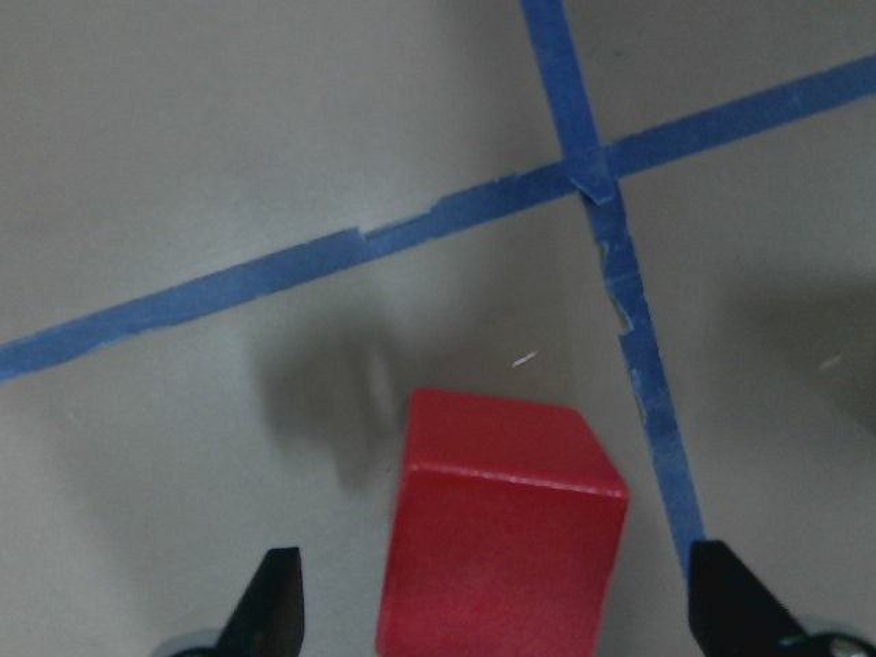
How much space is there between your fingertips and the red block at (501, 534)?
29mm
